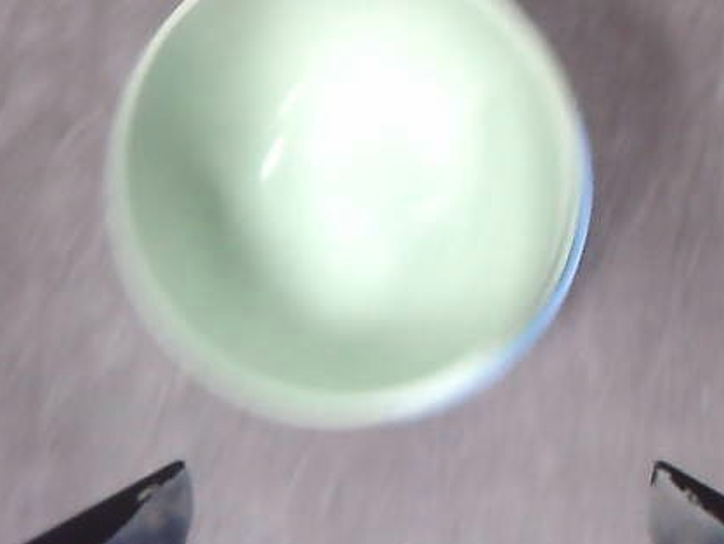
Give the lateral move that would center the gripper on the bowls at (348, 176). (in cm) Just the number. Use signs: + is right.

-3

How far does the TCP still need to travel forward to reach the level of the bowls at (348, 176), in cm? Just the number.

19

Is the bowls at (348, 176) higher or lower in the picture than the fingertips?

higher

